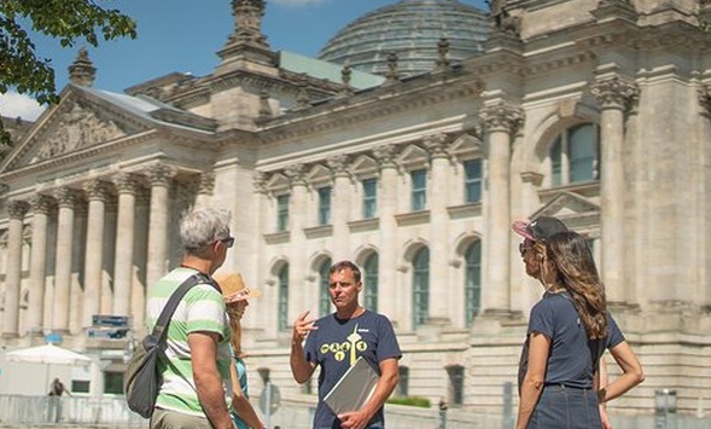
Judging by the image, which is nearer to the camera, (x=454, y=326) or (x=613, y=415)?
(x=613, y=415)

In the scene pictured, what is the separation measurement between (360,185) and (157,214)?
11.2 meters

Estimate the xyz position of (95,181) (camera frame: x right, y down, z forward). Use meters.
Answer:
(-13.88, -1.74, 64.98)

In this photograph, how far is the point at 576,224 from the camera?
45216mm

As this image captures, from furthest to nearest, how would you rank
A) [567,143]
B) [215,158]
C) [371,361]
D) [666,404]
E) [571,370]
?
[215,158], [567,143], [666,404], [371,361], [571,370]

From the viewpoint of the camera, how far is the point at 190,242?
702 cm

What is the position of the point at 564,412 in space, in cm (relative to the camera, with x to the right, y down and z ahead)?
(115, 109, 665)

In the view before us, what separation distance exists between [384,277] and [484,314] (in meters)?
9.03

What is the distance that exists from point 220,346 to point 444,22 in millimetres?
70678

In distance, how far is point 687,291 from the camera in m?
42.3

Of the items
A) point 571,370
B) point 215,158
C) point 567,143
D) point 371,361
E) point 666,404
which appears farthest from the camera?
point 215,158

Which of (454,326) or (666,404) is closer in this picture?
(666,404)

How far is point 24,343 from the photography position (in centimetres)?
6902

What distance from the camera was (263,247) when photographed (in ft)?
201

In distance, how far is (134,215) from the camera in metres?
64.1

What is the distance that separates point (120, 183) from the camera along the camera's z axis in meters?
63.2

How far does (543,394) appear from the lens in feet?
22.0

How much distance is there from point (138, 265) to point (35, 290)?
26.5ft

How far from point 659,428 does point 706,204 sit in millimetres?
9448

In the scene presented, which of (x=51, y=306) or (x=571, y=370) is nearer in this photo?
(x=571, y=370)

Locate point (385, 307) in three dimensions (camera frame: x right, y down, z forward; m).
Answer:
(1.34, 4.12, 53.74)

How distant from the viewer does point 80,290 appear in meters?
68.8

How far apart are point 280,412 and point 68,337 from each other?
29104mm
